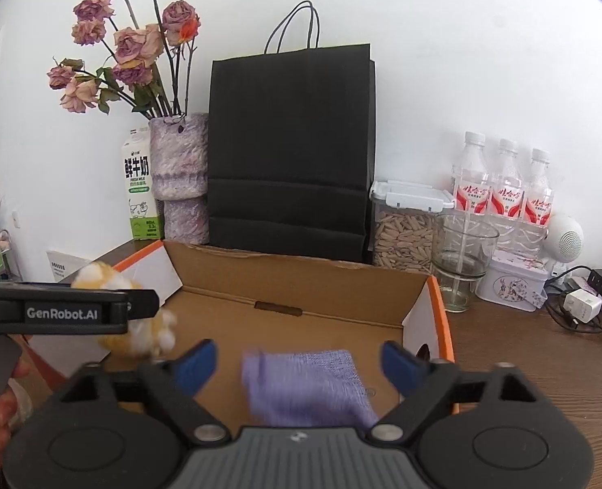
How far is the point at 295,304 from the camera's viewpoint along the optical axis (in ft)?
1.138

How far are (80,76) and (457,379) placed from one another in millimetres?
617

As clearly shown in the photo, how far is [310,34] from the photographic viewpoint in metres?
0.427

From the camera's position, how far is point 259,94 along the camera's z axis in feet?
1.326

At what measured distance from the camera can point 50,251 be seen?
0.938 meters

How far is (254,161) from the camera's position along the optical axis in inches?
17.24

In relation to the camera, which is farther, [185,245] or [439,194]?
[439,194]

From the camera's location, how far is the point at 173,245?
1.198ft

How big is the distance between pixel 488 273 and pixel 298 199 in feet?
0.955

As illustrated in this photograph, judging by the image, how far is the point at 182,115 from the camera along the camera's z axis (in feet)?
1.440

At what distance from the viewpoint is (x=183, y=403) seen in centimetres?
6.2

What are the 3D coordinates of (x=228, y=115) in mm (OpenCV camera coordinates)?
(-111, -201, 427)

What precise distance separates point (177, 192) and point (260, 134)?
17.7 cm

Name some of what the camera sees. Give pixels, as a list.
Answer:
- purple cloth pouch (303, 386)
- glass (464, 260)

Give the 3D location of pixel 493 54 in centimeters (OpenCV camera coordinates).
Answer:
(31.6, -32.8, 35.2)

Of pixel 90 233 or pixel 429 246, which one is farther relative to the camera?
pixel 90 233

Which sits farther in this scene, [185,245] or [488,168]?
[488,168]

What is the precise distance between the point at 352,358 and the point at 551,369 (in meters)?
0.238
